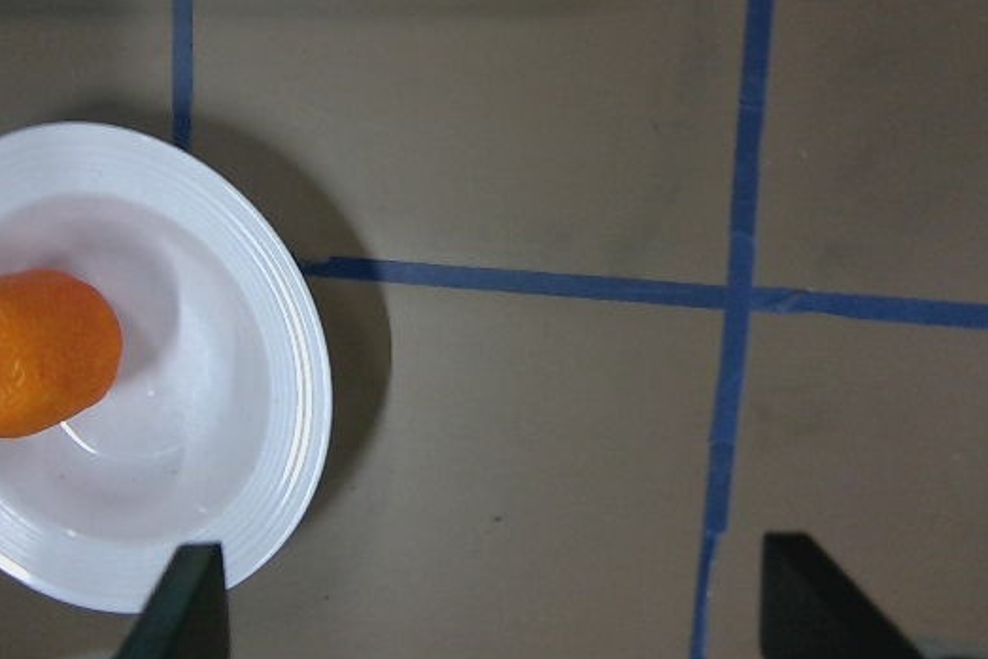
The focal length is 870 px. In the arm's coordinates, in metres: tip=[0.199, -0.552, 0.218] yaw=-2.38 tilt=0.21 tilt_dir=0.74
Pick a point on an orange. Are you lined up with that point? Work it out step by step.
Orange: pixel (27, 344)
Spot straight below the gripper: (562, 332)
Gap right in the image ~ -0.205 m
Gap up in the image ~ 0.002 m
Image right, in the arm's axes = (cos(yaw), sin(yaw)) = (cos(-2.38), sin(-2.38)) = (-0.724, -0.690)
Image up, in the arm's axes = (-sin(yaw), cos(yaw)) = (0.690, -0.724)
Move = gap right * image right + gap up * image up = -0.205 * (-0.724, -0.690) + 0.002 * (0.690, -0.724) = (0.150, 0.140) m
Target = tip + move = (0.199, -0.552) + (0.150, 0.140) = (0.349, -0.412) m
Length of the move = sqrt(0.150**2 + 0.140**2) = 0.205 m
Lined up (within 0.02 m)? 0.205 >= 0.02, so no
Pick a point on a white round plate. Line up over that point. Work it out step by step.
White round plate: pixel (203, 448)
Spot straight below the gripper: (562, 332)
Gap right in the image ~ -0.166 m
Gap up in the image ~ -0.059 m
Image right, in the arm's axes = (cos(yaw), sin(yaw)) = (cos(-2.38), sin(-2.38)) = (-0.724, -0.690)
Image up, in the arm's axes = (-sin(yaw), cos(yaw)) = (0.690, -0.724)
Move = gap right * image right + gap up * image up = -0.166 * (-0.724, -0.690) + (-0.059) * (0.690, -0.724) = (0.079, 0.157) m
Target = tip + move = (0.199, -0.552) + (0.079, 0.157) = (0.278, -0.395) m
Length of the move = sqrt(0.079**2 + 0.157**2) = 0.176 m
Lined up to begin with (within 0.02 m)? 0.176 >= 0.02, so no
